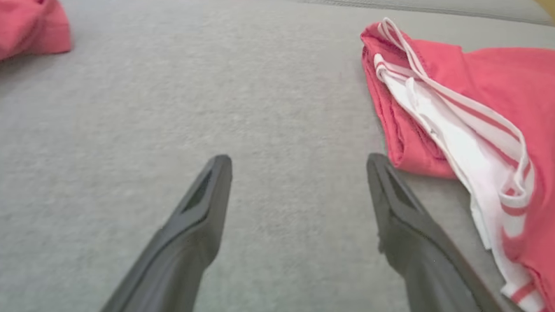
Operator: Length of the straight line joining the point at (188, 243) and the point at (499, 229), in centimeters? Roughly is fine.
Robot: ~15 centimeters
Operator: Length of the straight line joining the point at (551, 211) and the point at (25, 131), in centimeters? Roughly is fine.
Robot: ~27 centimeters
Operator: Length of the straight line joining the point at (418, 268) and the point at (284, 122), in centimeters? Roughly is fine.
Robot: ~14 centimeters
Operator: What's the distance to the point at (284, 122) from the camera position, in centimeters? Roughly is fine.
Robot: ~21 centimeters
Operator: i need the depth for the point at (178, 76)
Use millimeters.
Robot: ~233 millimeters
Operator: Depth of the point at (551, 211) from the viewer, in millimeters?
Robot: ~161 millimeters
